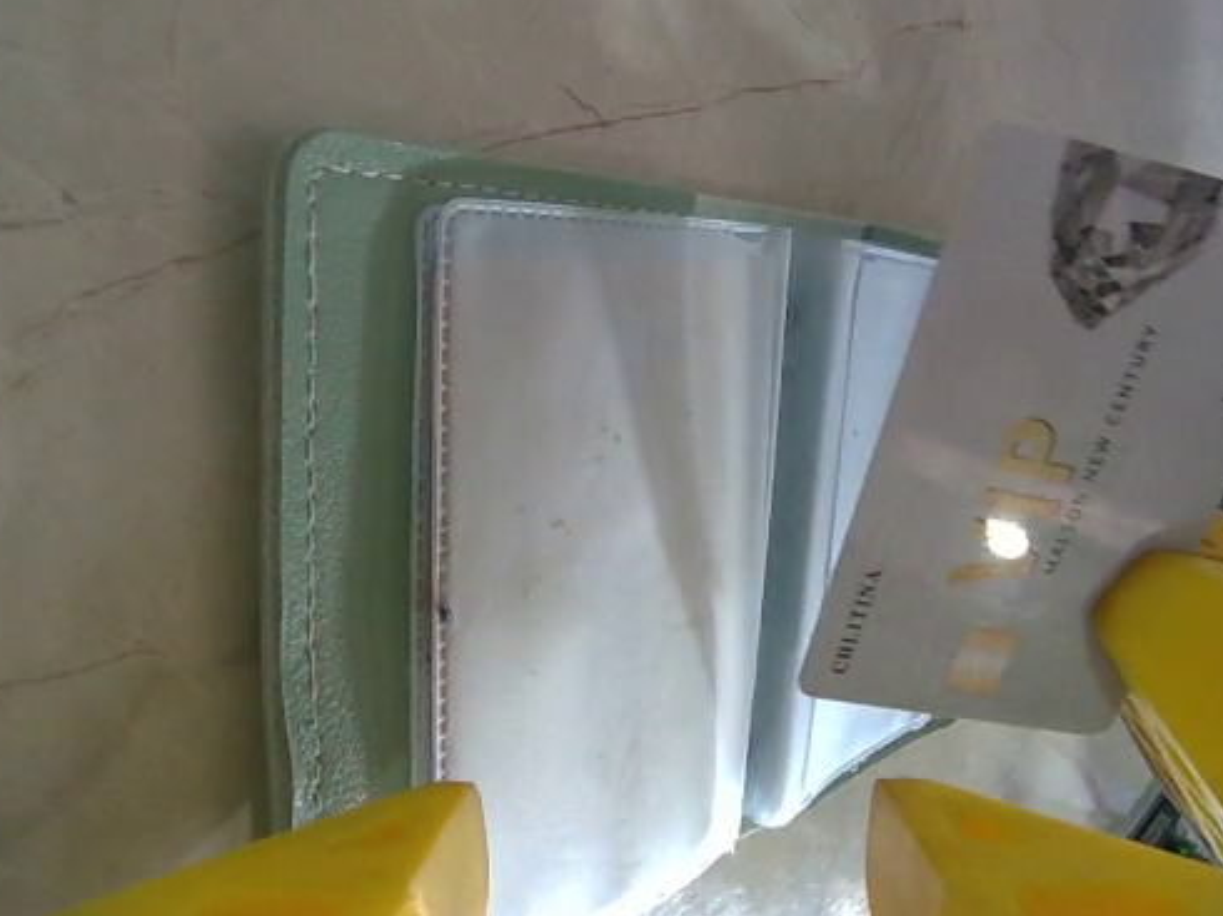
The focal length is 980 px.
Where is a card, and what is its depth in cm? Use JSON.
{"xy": [1116, 308], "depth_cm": 12.9}
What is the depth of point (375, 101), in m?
0.096
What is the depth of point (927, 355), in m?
0.130
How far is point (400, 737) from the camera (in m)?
0.105
